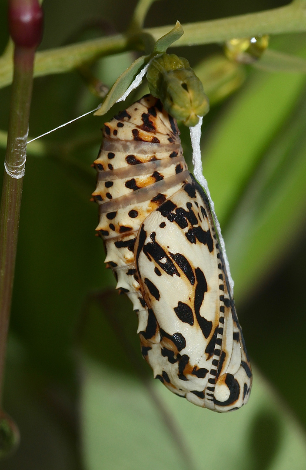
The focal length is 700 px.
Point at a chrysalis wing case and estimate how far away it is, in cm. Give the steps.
Pixel: (170, 259)
Endpoints: (123, 111), (217, 410)
Size in the image = sqrt((217 - 123)^2 + (410 - 111)^2) = 313 px
True size ≈ 2.1 cm
Depth = focal length * true size / size in the image = 700 * 2.1 / 313 = 4.7 cm
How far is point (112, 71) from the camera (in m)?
0.06
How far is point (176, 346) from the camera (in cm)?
4.9
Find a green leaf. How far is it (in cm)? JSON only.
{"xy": [122, 84], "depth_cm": 4.0}
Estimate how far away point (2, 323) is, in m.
0.04
